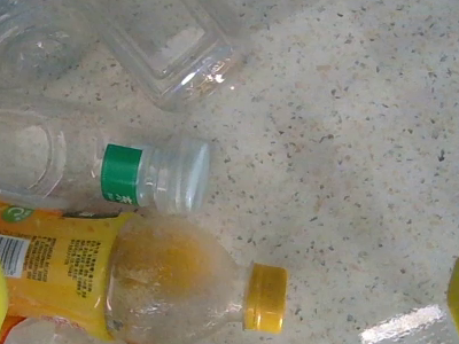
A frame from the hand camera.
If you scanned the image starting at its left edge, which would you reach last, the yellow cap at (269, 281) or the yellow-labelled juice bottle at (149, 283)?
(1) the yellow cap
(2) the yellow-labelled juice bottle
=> (1)
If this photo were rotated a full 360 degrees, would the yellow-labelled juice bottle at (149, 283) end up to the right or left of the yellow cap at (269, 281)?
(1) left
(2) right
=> (1)
